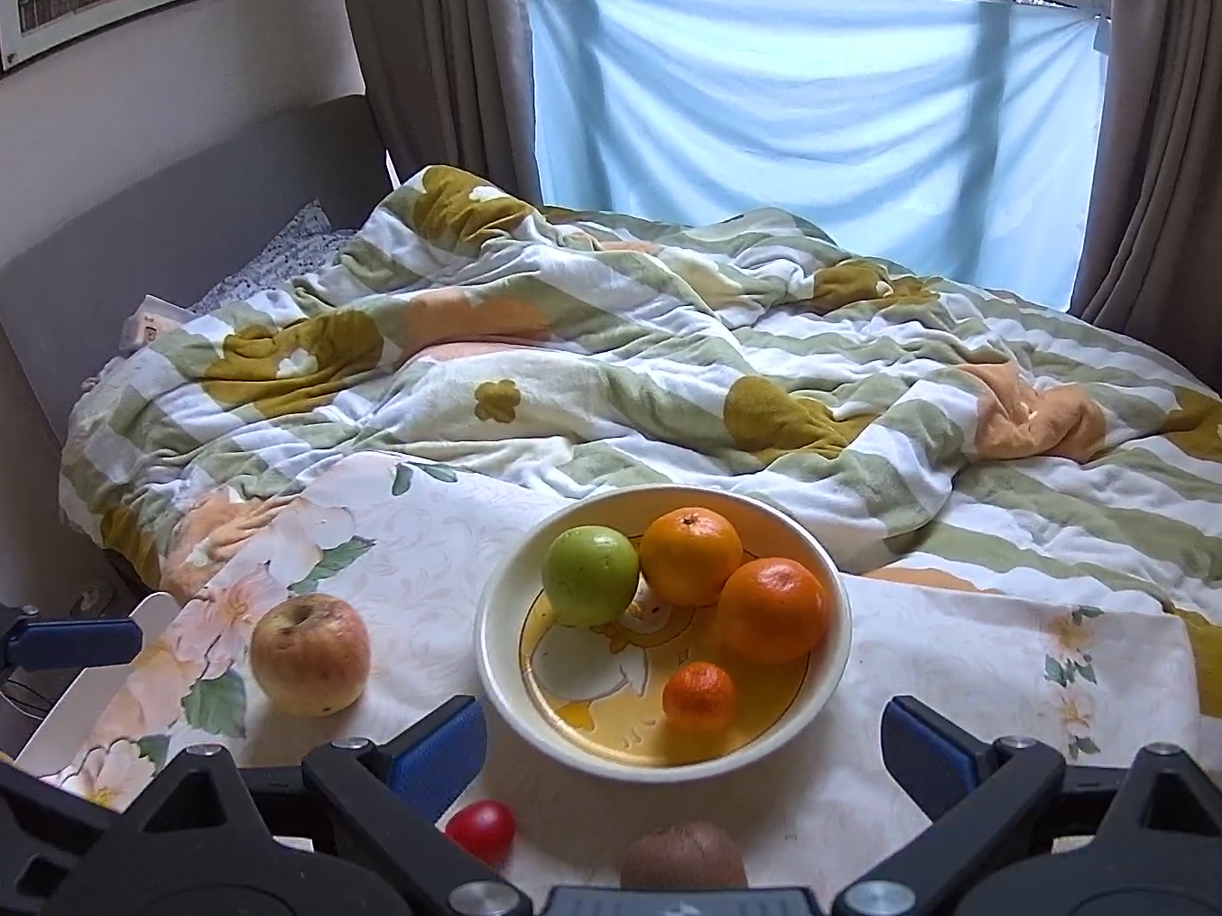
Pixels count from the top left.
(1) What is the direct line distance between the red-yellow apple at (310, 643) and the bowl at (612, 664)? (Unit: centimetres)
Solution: 16.4 cm
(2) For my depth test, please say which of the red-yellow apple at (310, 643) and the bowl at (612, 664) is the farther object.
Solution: the bowl
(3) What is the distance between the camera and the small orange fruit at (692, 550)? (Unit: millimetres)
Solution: 362 mm
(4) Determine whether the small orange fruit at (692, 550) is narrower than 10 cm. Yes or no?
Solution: yes
